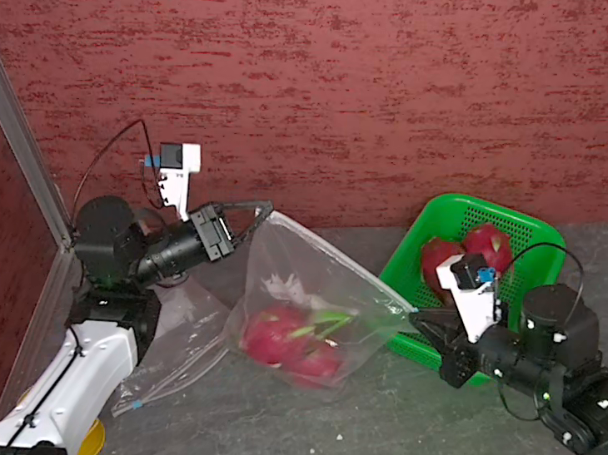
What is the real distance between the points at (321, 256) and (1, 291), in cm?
63.6
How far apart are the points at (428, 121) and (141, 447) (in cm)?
72.6
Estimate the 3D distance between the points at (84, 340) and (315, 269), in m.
0.289
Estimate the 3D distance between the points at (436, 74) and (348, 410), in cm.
56.5
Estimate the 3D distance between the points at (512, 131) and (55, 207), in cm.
88.6
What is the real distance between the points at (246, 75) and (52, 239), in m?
0.563
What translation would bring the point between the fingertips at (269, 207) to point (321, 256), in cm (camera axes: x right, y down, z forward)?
6.3, 6.0, 1.2
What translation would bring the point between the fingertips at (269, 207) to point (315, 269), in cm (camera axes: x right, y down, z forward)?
5.6, 7.5, 1.5
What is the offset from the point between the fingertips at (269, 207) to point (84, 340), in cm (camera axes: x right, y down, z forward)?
-16.5, 15.1, -15.4
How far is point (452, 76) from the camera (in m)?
0.984
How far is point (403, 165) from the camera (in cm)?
112.9
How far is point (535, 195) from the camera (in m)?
1.190
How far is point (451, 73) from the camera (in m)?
0.981
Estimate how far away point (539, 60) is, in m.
0.968
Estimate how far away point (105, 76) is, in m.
0.998
